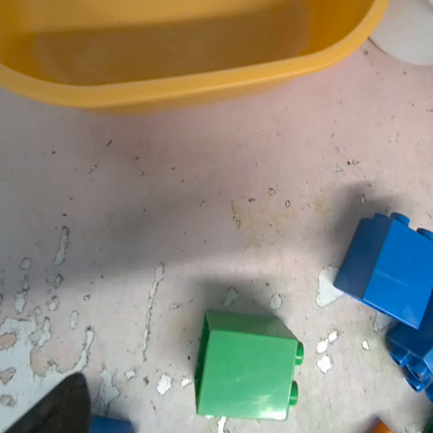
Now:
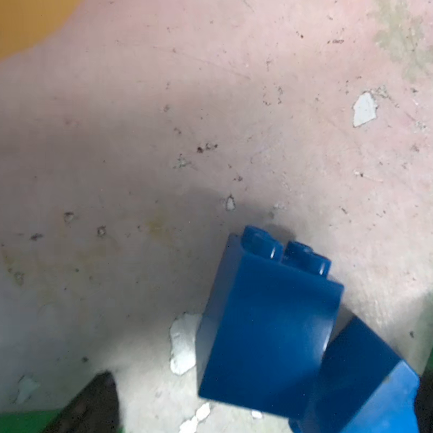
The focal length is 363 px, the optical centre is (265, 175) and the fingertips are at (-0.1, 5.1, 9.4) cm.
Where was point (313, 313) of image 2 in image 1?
[427, 262]
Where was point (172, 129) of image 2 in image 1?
[334, 148]
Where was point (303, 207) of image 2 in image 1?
[405, 210]
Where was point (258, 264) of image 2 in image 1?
[400, 226]
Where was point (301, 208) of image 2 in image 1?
[404, 210]
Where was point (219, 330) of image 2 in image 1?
[377, 260]
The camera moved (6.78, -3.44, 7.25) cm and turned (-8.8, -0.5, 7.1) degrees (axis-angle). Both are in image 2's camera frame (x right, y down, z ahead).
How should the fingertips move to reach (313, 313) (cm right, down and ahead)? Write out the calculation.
Match in image 1: (427, 262)
Lens distortion: small
Without the rotation = (427, 262) rotated by (8.8, 0.5, -7.1) degrees = (433, 185)
Shift in y = 185 − 313 = -128 px
Pixels from centre = 185 − 175 = 10 px
Depth = (focal length × move down − pixels from centre × move ahead) ÷ shift = (363 × (-3.44) − 10 × 7.25) ÷ (-128) = (-1248.72 − 72.5) ÷ (-128) = -1321.22 ÷ (-128) = 10.3 cm
Right of the camera ≈ 1.4 cm
Down from the camera ≈ 3.6 cm
Offset = (right, down, depth) − fingertips = (1.4, 3.6, 10.3) − (-0.1, 5.1, 9.4) = (1.5, -1.5, 0.9) cm
Is that point where the fingertips would close? maybe
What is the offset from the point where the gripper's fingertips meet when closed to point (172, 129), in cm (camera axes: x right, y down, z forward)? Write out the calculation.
Match in image 1: (334, 148)
Lens distortion: small
Without the rotation = (334, 148) rotated by (8.8, 0.5, -7.1) degrees = (332, 82)
Shift in x = 332 − 172 = 160 px
Pixels from centre = 332 − 265 = 67 px
Depth = (focal length × move right − pixels from centre × move ahead) ÷ shift = (363 × 6.78 − 67 × 7.25) ÷ 160 = (2461.14 − 485.75) ÷ 160 = 1975.39 ÷ 160 = 12.3 cm
Right of the camera = (x − centre x) × depth ÷ focal length = (172 − 265) × 12.3 ÷ 363 = -3.2 cm
Down from the camera = (y − centre y) × depth ÷ focal length = (129 − 175) × 12.3 ÷ 363 = -1.6 cm
Offset = (right, down, depth) − fingertips = (-3.2, -1.6, 12.3) − (-0.1, 5.1, 9.4) = (-3.1, -6.7, 2.9) cm
Is that point where the fingertips would close? no
